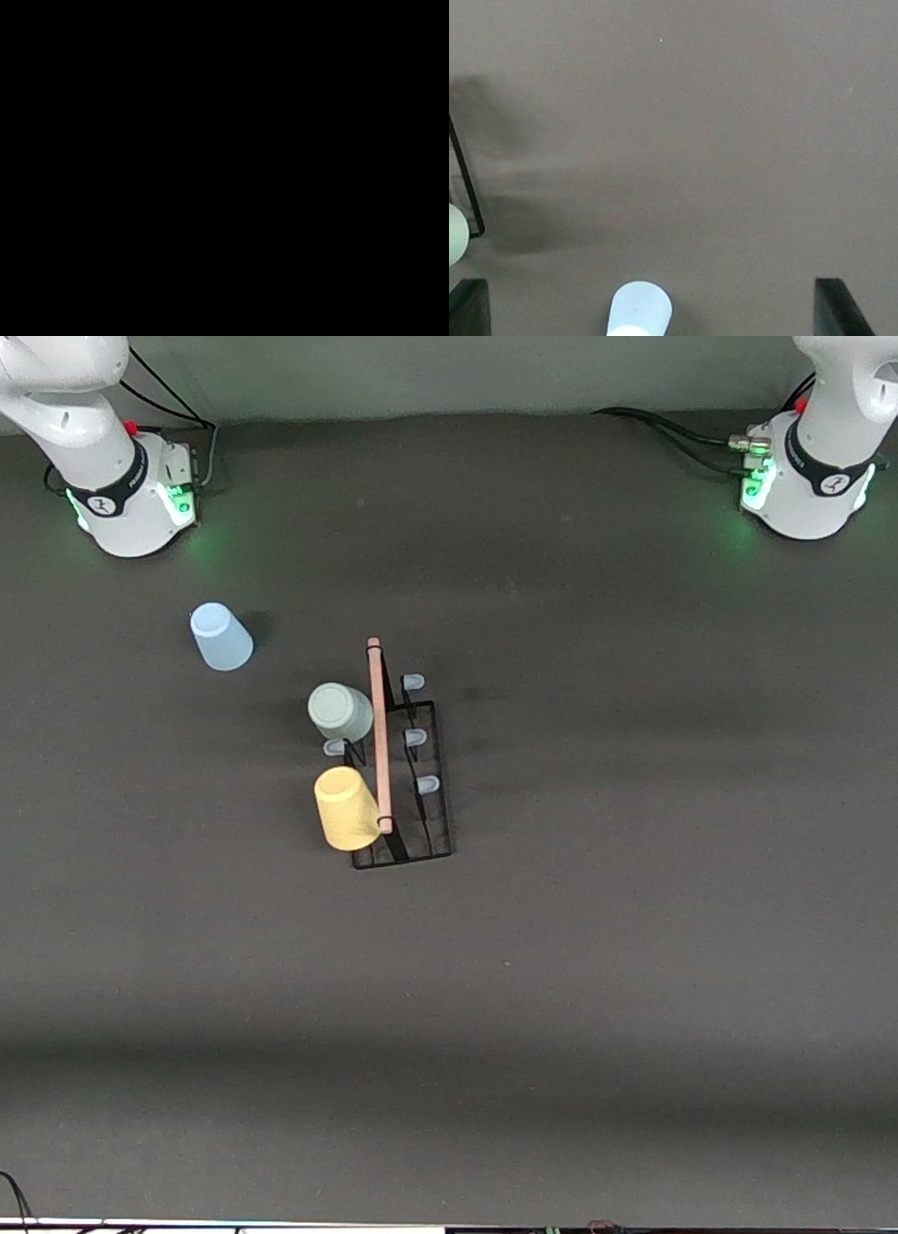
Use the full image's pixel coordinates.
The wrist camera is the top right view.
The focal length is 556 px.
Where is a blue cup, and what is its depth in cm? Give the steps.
Position in the image: (638, 325)
Edges: (608, 316), (663, 335)
Size in pixels = √((663 - 608)² + (335 - 316)²) = 58 px
Actual size ≈ 6.8 cm
Depth = focal length × actual size / size in pixels = 556 × 6.8 / 58 = 65.2 cm
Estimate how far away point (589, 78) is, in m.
0.64
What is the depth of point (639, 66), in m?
0.63
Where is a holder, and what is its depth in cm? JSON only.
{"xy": [456, 173], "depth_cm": 67.7}
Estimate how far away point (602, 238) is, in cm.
67.9
